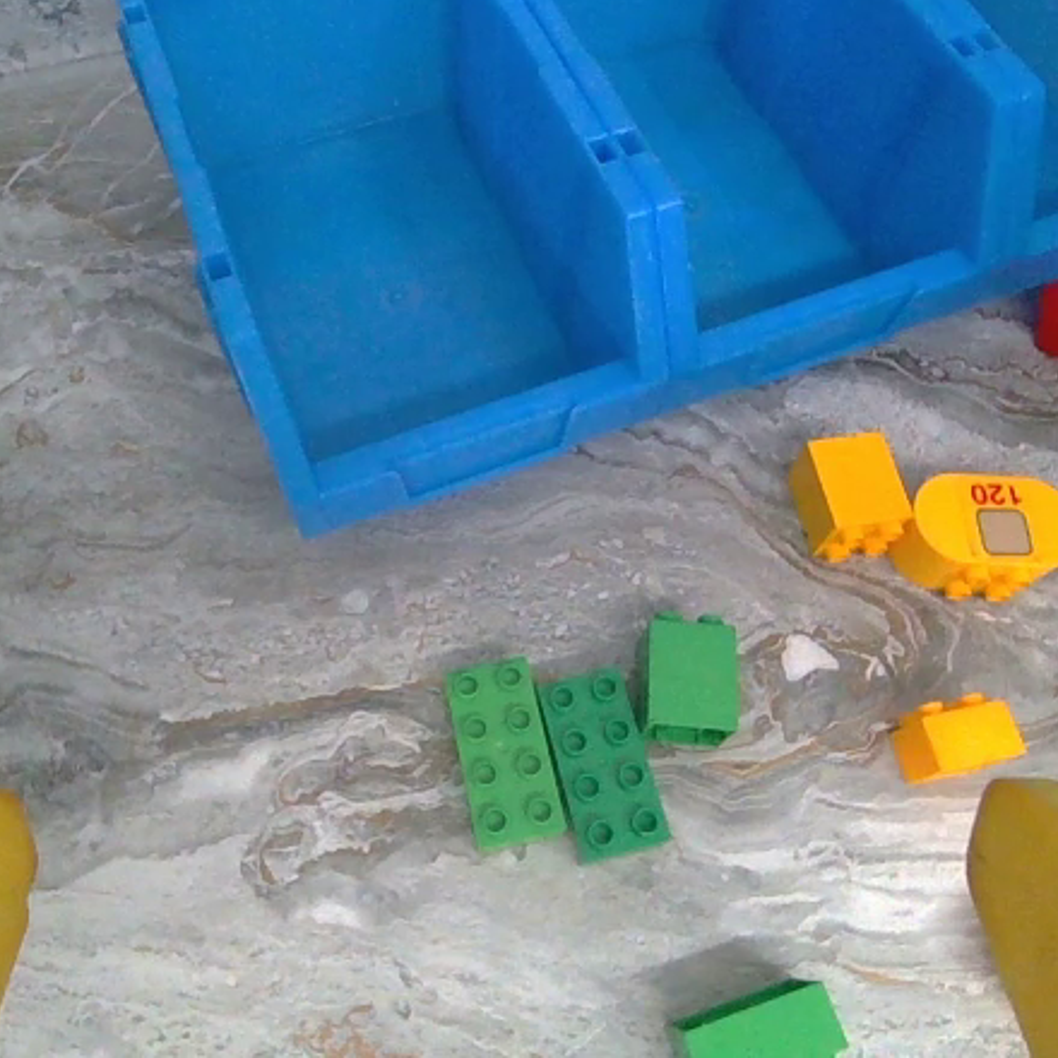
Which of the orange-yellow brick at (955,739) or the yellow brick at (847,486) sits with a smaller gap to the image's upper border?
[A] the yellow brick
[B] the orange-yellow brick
A
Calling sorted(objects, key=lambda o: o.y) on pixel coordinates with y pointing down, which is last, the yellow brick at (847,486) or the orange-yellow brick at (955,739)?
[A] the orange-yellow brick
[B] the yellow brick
A
